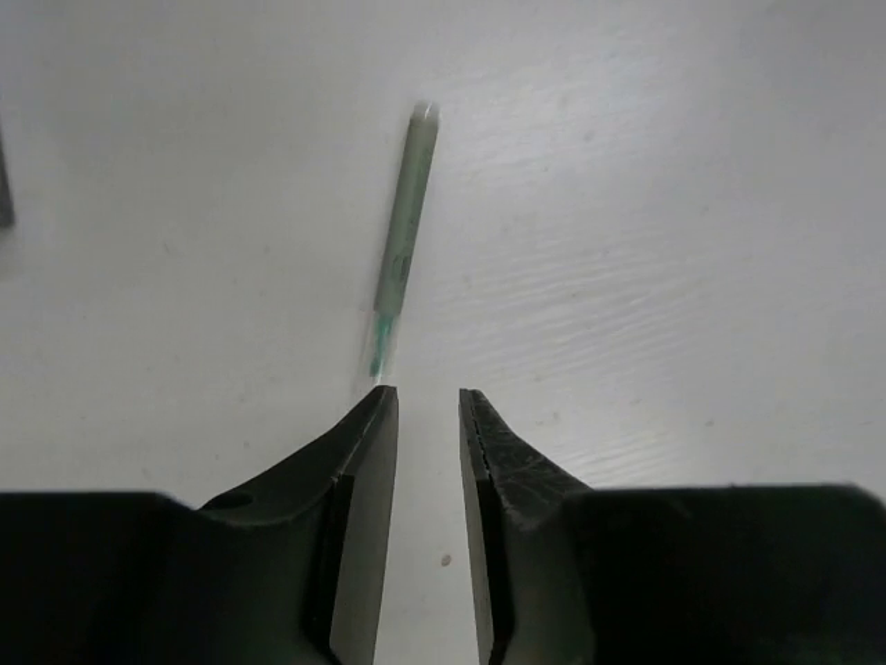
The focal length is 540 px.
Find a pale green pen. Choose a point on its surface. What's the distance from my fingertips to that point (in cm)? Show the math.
Where the fingertips would meet: pixel (425, 399), depth ≈ 14.9 cm
Pale green pen: pixel (425, 117), depth ≈ 20.9 cm
Forward = object depth - fingertip depth = 20.9 - 14.9 = 6.0 cm
Right of the fingertips ≈ -0.2 cm
Down from the fingertips ≈ -10.3 cm
Straight-line distance = sqrt(forward^2 + right^2 + down^2) = sqrt(6.0^2 + (-0.2)^2 + (-10.3)^2) = 11.9 cm
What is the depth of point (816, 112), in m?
0.218
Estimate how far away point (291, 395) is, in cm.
22.3
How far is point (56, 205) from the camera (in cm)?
20.9
